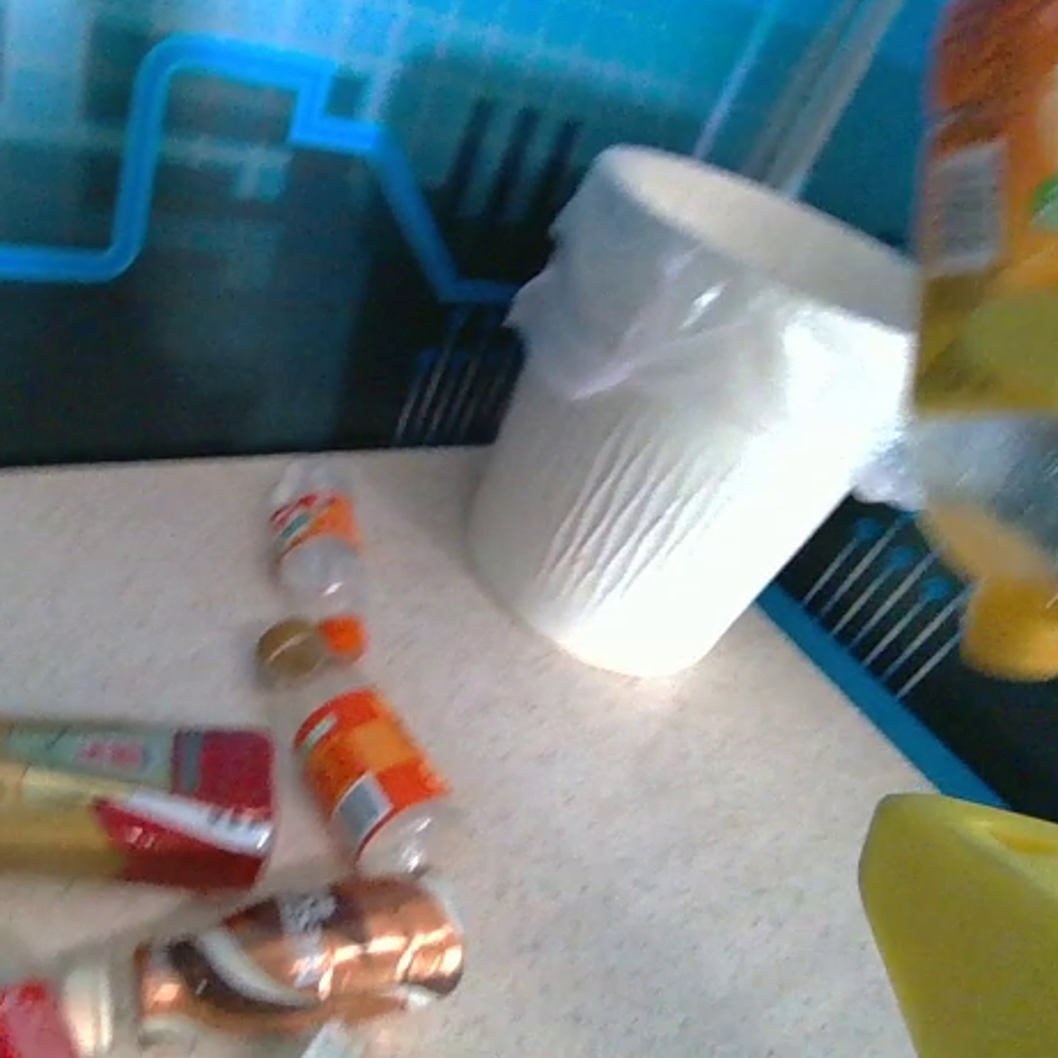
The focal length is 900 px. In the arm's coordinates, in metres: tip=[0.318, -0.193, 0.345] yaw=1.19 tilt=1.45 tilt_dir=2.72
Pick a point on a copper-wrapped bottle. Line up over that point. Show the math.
Copper-wrapped bottle: pixel (306, 958)
Where the gripper would land: below the picture
Error right in the picture ≈ 0.047 m
Error up in the picture ≈ 0.136 m
Picture right, in the arm's axes = (cos(yaw), sin(yaw)) = (cos(1.19), sin(1.19)) = (0.372, 0.928)
Picture up, in the arm's axes = (-sin(yaw), cos(yaw)) = (-0.928, 0.372)
Move = error right × picture right + error up × picture up = 0.047 × (0.372, 0.928) + 0.136 × (-0.928, 0.372) = (-0.109, 0.094) m
Target = tip + move = (0.318, -0.193) + (-0.109, 0.094) = (0.209, -0.099) m
Distance to move = √((-0.109)² + 0.094²) = 0.144 m
Lined up before the move (within 0.02 m)? 0.144 ≥ 0.02, so no
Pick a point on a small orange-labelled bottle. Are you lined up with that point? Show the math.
Small orange-labelled bottle: pixel (372, 772)
Where the gripper would land: below the picture
Error right in the picture ≈ 0.068 m
Error up in the picture ≈ 0.231 m
Picture right, in the arm's axes = (cos(yaw), sin(yaw)) = (cos(1.19), sin(1.19)) = (0.372, 0.928)
Picture up, in the arm's axes = (-sin(yaw), cos(yaw)) = (-0.928, 0.372)
Move = error right × picture right + error up × picture up = 0.068 × (0.372, 0.928) + 0.231 × (-0.928, 0.372) = (-0.189, 0.149) m
Target = tip + move = (0.318, -0.193) + (-0.189, 0.149) = (0.129, -0.044) m
Distance to move = √((-0.189)² + 0.149²) = 0.241 m
Lined up (within 0.02 m)? 0.241 ≥ 0.02, so no
